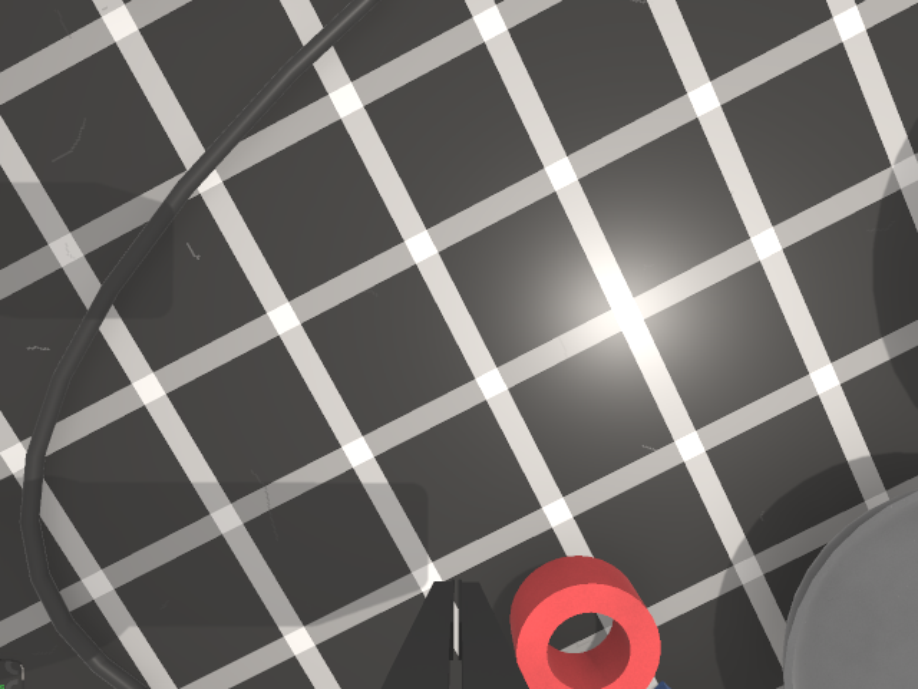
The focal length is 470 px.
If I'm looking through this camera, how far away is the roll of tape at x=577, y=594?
17.5 cm from the camera.

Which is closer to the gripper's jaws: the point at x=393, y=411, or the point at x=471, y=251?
It would be the point at x=393, y=411.

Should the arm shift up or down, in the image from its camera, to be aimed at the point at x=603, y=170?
Up in the wrist-cam view.

